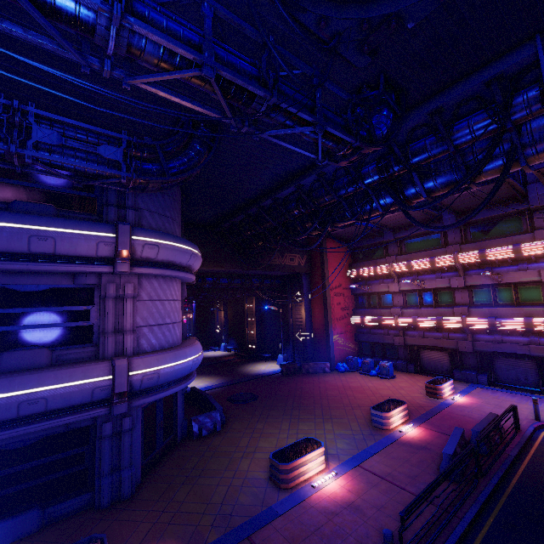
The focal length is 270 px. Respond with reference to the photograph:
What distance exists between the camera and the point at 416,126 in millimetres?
9641

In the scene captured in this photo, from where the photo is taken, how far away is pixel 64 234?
8.49 metres

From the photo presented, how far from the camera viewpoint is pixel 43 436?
852 cm

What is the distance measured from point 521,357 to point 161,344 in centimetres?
2210

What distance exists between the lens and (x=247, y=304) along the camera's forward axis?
35406 mm

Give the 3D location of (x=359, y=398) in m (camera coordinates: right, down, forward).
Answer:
(5.72, 8.21, 17.69)

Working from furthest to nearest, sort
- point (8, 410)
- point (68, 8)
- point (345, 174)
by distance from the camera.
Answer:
1. point (345, 174)
2. point (8, 410)
3. point (68, 8)

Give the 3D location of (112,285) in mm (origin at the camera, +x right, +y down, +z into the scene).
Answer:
(-5699, 471, 9727)

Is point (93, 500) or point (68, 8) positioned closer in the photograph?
point (68, 8)

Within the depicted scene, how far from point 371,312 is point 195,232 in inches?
697

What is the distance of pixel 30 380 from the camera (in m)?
7.70

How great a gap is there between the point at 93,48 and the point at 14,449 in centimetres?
1140

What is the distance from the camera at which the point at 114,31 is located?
12.0ft

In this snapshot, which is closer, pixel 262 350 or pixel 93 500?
pixel 93 500

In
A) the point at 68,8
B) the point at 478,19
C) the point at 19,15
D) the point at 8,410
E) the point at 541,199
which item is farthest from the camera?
the point at 541,199

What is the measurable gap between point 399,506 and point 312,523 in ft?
9.12

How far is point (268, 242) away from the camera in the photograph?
771 inches

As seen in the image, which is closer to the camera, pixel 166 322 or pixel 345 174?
pixel 166 322

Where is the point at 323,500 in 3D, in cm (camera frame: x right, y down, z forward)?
(165, 734, 875)

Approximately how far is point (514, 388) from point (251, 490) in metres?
18.9

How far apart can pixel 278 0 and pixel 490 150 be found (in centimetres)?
840

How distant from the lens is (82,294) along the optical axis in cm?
966

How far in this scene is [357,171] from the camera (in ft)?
38.1
